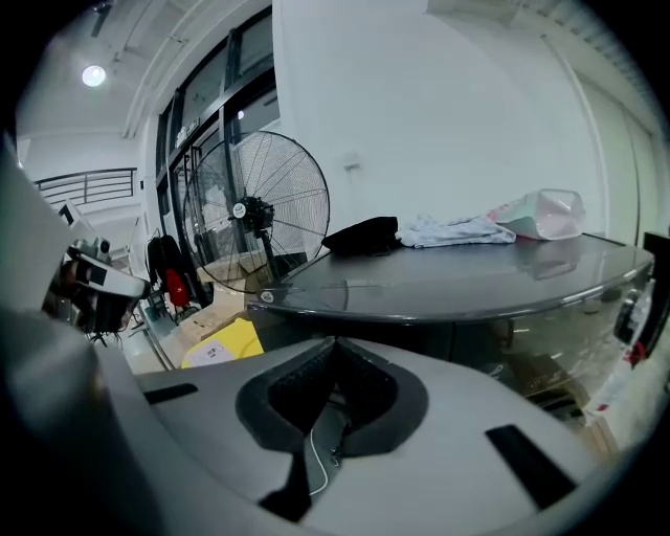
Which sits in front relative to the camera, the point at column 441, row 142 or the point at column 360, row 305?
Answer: point at column 360, row 305
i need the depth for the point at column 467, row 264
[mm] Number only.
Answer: 144
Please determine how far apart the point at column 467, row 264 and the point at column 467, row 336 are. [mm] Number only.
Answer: 102
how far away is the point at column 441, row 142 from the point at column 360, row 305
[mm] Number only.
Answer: 936
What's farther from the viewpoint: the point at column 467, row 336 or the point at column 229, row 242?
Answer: point at column 229, row 242
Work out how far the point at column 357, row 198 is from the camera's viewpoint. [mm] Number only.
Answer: 813
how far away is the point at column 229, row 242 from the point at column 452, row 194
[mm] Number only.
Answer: 2084
